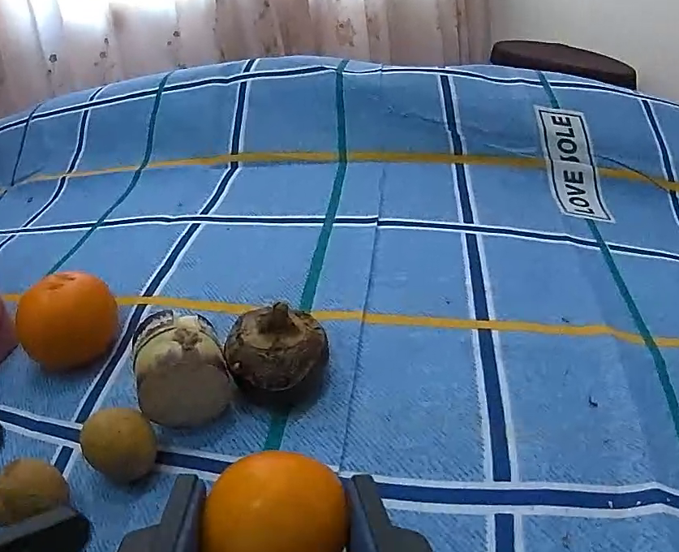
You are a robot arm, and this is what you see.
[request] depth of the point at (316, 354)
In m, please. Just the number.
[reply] 0.173
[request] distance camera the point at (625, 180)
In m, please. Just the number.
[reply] 0.296
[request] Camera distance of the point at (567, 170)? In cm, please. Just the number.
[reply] 30.4
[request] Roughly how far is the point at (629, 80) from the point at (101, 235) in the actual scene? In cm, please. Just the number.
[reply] 195.7
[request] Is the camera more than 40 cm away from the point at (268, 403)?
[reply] no
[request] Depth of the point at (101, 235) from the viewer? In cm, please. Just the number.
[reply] 29.0
